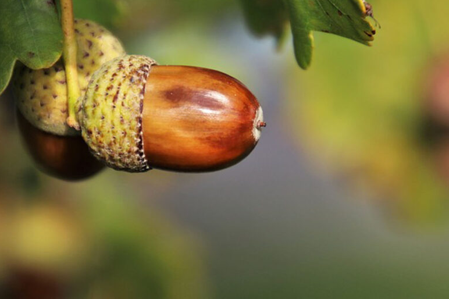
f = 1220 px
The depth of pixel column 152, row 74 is 182 millimeters.
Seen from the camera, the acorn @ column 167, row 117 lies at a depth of 177 millimeters.
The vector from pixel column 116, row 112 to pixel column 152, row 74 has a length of 8 millimeters.
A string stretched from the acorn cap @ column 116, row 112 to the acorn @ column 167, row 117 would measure 8 millimeters.
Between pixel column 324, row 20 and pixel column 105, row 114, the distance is 35 millimeters.
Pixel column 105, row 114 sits 179 millimeters from the camera.
